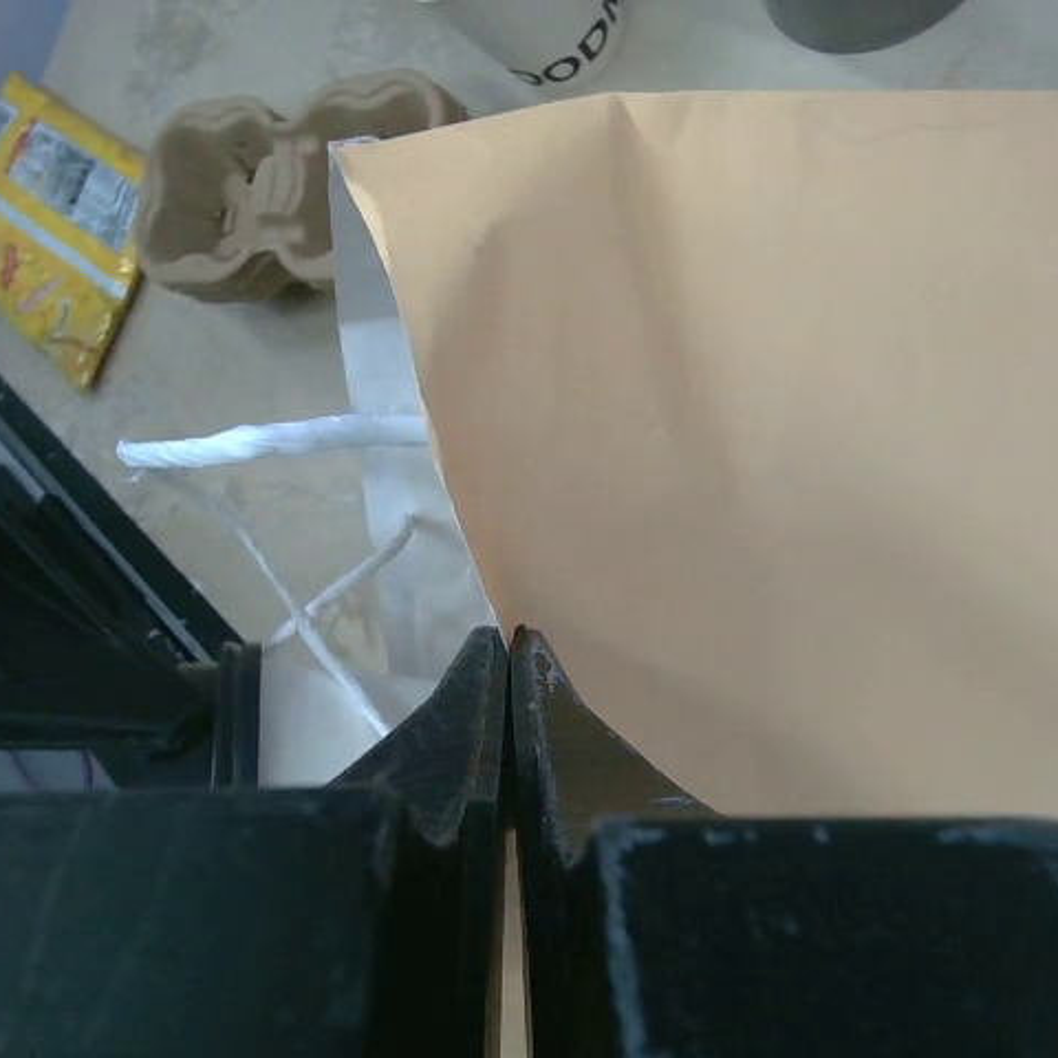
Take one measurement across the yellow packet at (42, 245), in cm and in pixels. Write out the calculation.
Physical size ≈ 16.0 cm
Edge pixels: (9, 319), (98, 126)
Size in pixels = √((98 − 9)² + (319 − 126)²) = 213 px
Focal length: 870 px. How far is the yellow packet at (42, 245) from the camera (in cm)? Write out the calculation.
Distance from the camera = focal length × physical size ÷ size in pixels = 870 × 16.0 ÷ 213 = 65.4 cm
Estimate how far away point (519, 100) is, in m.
0.47
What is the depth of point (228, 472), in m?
0.56
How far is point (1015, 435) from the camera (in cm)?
24.7
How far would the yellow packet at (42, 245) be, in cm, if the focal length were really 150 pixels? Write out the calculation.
Distance from the camera = focal length × physical size ÷ size in pixels = 150 × 16.0 ÷ 213 = 11.3 cm
